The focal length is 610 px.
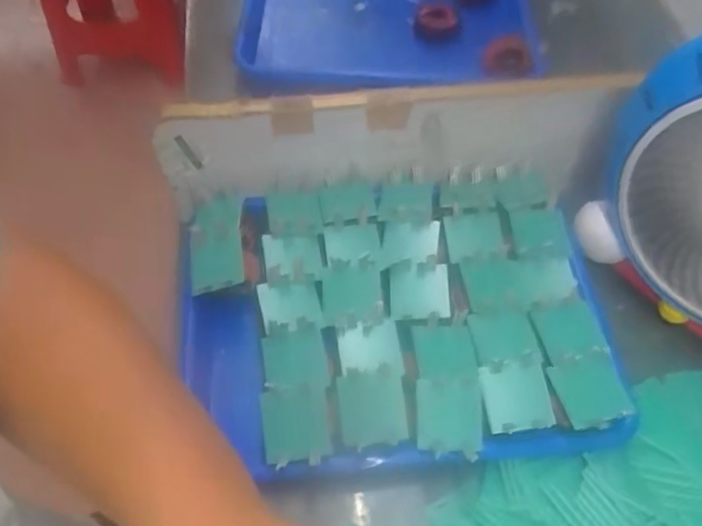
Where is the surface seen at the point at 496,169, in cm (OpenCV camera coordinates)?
(12.9, -8.3, 54.4)

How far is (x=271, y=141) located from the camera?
50.4 cm

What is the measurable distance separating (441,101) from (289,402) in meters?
0.263

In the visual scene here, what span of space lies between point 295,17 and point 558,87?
40.2 centimetres

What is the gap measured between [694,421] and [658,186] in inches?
7.12

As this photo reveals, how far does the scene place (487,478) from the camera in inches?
16.37

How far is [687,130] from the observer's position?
0.423 metres

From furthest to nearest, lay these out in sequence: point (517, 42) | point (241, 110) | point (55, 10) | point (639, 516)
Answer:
1. point (55, 10)
2. point (517, 42)
3. point (241, 110)
4. point (639, 516)

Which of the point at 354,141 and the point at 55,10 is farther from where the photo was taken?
the point at 55,10

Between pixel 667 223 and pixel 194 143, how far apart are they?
1.240 ft

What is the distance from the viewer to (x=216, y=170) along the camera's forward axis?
0.523m

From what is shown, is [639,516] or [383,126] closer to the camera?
[639,516]

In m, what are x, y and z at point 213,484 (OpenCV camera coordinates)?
(-0.056, 0.090, 0.246)

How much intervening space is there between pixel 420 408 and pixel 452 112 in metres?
0.240

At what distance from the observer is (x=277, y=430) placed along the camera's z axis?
0.416 metres

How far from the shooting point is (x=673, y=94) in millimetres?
422

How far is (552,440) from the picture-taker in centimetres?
42.8

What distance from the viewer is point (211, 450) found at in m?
0.267

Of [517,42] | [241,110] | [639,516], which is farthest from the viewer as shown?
[517,42]

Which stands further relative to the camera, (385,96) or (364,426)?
(385,96)

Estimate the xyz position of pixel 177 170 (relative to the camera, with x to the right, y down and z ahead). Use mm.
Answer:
(-148, -79, 523)

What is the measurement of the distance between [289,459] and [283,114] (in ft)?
0.860

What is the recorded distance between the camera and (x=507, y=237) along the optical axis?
0.505 metres
